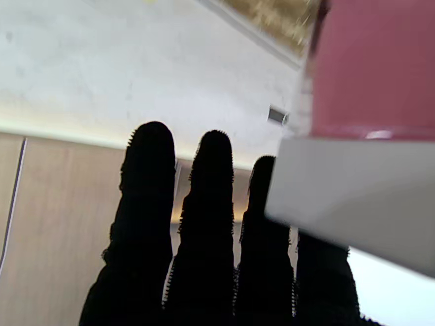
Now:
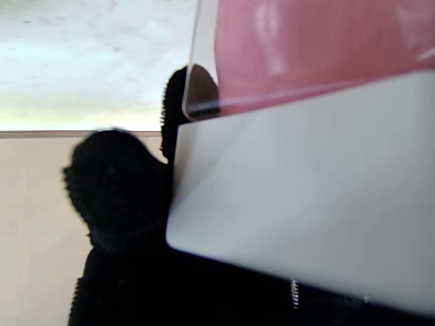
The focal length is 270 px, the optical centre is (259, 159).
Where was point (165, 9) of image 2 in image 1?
[87, 5]
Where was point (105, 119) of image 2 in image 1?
out of view
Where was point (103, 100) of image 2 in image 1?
out of view
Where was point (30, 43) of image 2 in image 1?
out of view
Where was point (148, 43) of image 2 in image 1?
[55, 35]
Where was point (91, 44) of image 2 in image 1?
out of view
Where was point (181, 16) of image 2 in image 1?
[105, 17]
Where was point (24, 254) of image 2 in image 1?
out of view
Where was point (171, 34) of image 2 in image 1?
[88, 33]
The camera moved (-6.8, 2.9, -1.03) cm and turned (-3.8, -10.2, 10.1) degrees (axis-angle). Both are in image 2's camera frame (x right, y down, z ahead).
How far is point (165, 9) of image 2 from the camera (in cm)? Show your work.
In image 1: (87, 5)
Lens distortion: small
Without the rotation = (87, 5) rotated by (3.8, 10.2, -10.1) degrees = (120, 24)
Shift in x = 120 − 165 = -45 px
Pixels from centre = 120 − 259 = -139 px
Depth = (focal length × move right − pixels from centre × move ahead) / shift = (270 × (-6.8) − (-139) × (-1.03)) / (-45) = (-1836 − 143.17) / (-45) = -1979.17 / (-45) = 44.0 cm
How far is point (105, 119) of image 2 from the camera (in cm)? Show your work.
In image 1: out of view, so can't triangulate
Estimated depth ≈ 36.2 cm
